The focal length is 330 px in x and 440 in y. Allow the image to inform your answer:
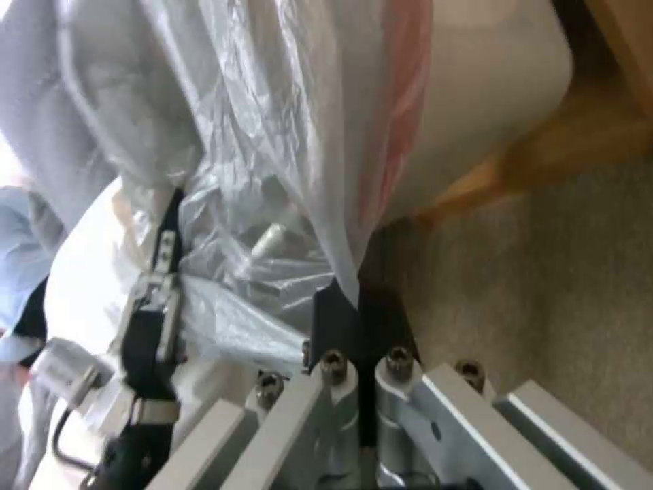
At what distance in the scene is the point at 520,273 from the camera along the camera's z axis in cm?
52.8

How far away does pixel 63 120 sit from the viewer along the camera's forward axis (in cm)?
54.8

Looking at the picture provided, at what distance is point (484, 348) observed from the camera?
1.814 ft

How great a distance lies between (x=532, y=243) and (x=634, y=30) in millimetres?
240

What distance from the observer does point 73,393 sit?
0.794 ft

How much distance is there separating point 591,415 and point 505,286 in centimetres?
17.4

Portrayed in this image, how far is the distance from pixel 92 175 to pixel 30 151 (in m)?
0.14

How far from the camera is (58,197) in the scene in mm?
607

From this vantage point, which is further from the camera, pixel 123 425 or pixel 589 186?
pixel 589 186

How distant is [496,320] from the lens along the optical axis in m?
0.55

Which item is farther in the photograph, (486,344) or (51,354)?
(486,344)

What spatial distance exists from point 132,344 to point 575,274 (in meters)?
0.55

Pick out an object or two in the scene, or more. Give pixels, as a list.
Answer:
- trash can [490, 103]

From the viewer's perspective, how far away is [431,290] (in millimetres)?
673

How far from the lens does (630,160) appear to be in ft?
1.46

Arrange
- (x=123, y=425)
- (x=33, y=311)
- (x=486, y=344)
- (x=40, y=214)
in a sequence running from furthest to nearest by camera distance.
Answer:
(x=33, y=311) → (x=40, y=214) → (x=486, y=344) → (x=123, y=425)

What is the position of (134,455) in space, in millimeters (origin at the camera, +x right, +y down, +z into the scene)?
(-141, 114, 239)

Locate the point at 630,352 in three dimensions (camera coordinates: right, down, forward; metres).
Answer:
(0.371, 0.098, 0.403)
